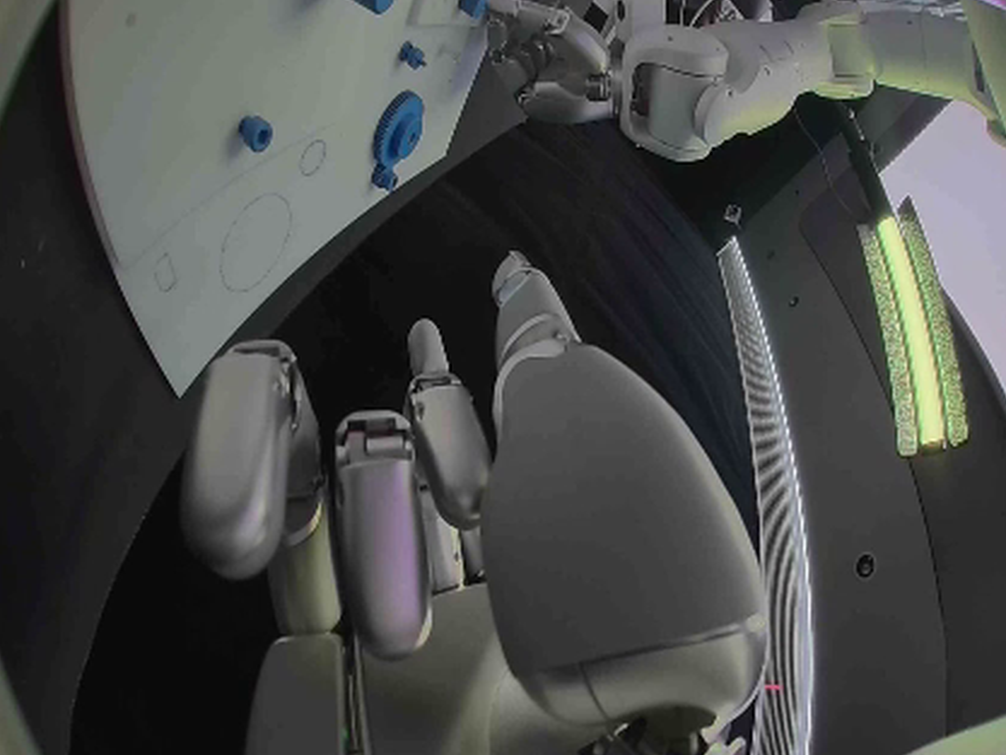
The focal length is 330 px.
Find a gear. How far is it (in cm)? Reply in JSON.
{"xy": [399, 129], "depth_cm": 23.7}
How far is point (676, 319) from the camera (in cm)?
142.1
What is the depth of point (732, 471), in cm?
121.4
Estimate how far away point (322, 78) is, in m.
0.134
